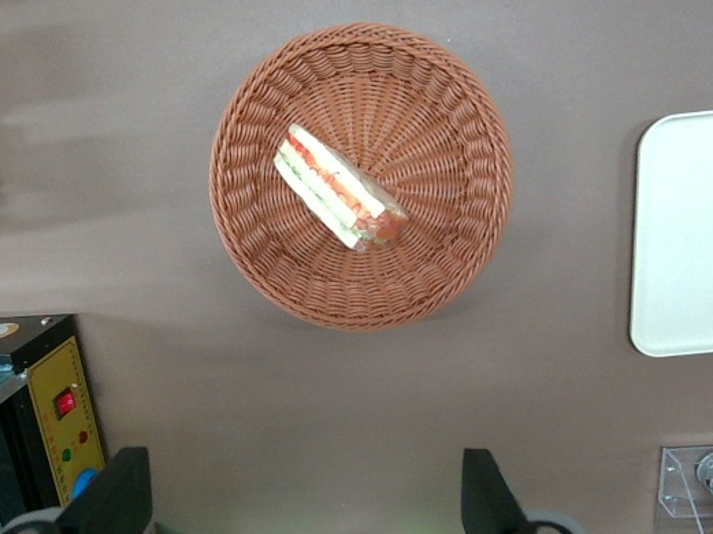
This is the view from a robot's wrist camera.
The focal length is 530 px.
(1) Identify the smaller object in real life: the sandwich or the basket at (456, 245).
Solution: The sandwich.
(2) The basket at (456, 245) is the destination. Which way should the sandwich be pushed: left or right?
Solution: Right.
